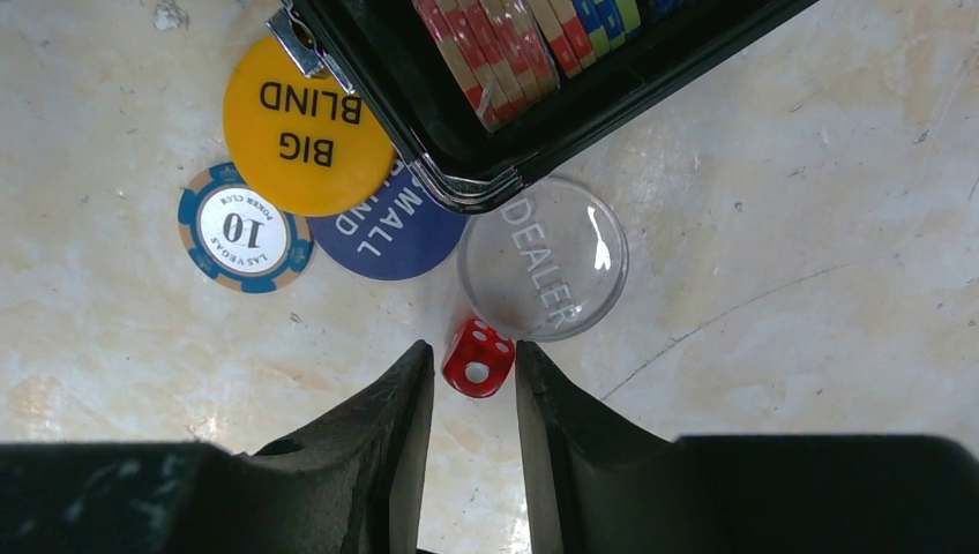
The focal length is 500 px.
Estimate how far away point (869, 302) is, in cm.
15.2
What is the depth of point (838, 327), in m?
0.155
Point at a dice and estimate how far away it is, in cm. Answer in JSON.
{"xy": [480, 357], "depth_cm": 14.7}
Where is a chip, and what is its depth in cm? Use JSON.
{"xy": [246, 239], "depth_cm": 14.8}
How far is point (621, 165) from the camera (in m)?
0.140
